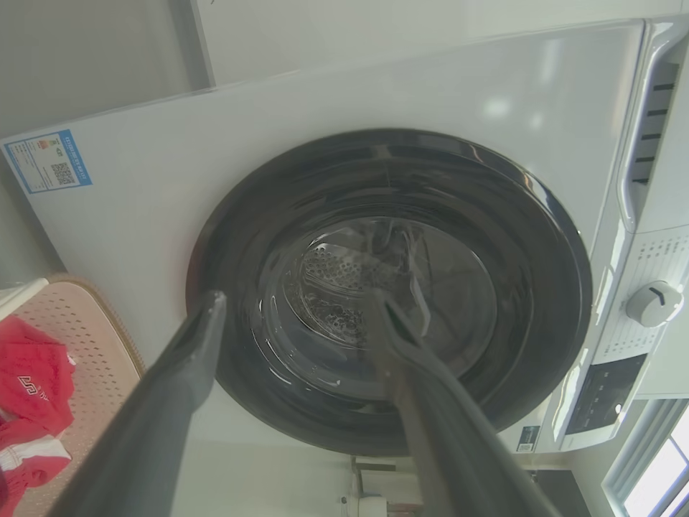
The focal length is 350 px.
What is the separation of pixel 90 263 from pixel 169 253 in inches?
5.34

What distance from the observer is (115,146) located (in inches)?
15.24

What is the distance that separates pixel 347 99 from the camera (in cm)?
35.7

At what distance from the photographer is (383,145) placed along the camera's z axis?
0.36 meters

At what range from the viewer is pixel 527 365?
0.46 metres

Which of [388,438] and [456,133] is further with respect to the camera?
[388,438]

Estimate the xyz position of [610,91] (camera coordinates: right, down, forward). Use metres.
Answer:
(0.244, -0.153, 0.349)

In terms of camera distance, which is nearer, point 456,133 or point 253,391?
point 456,133

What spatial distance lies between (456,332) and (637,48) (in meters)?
0.35

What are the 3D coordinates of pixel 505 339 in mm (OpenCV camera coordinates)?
(200, 102, 458)

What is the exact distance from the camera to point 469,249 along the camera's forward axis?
0.42m

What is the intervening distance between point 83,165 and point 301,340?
1.228 feet

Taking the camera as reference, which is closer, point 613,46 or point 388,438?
point 613,46

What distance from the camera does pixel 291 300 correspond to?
489mm

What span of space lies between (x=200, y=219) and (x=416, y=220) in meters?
0.26

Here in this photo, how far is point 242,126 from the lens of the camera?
0.37 m

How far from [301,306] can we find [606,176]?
378mm

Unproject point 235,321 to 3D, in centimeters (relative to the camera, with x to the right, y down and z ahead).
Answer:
(-14.4, 8.4, 45.0)

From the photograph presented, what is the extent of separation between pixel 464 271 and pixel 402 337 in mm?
383

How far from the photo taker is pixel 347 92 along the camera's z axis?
355 millimetres

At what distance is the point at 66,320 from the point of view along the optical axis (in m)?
0.41
